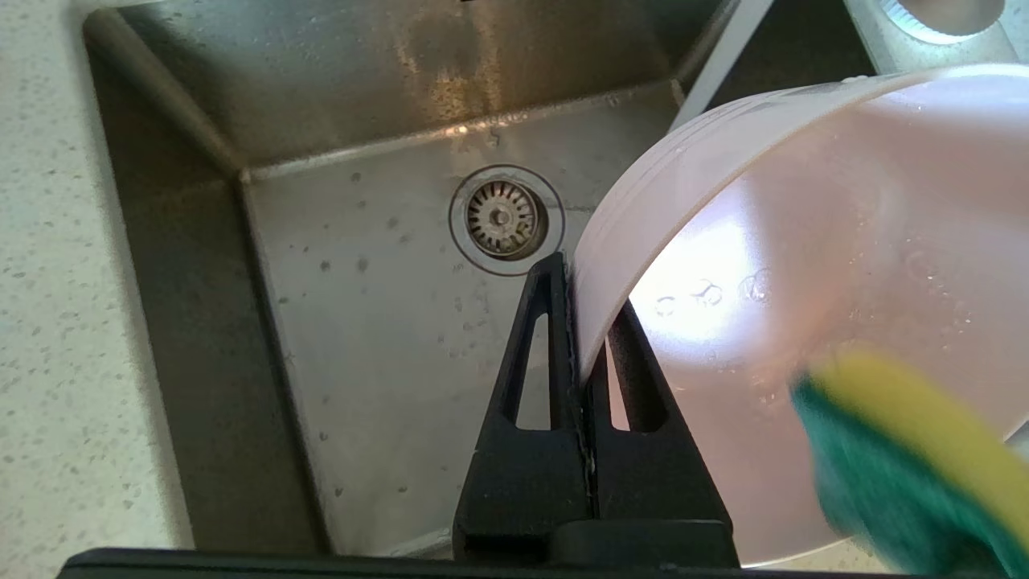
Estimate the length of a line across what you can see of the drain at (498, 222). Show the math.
Physical span ≈ 11.6 cm
Opposite edges: (460, 250), (549, 186)
Span in the image = √((549 − 460)² + (250 − 186)²) = 110 px
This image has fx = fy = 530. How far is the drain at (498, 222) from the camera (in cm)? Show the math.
Depth = focal length × physical span / span in the image = 530 × 11.6 / 110 = 55.9 cm
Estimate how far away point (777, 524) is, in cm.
15.1
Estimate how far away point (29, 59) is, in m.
0.273
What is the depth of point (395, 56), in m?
0.416
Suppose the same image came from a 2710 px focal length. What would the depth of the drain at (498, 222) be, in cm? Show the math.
Depth = focal length × physical span / span in the image = 2710 × 11.6 / 110 = 285.8 cm
